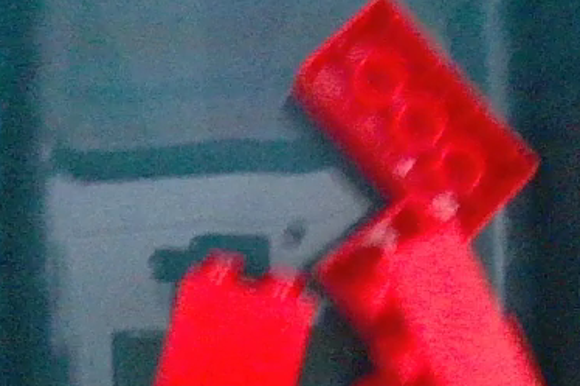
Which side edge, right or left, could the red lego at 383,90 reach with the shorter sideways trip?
Right.
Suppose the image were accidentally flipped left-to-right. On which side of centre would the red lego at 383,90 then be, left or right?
Left.
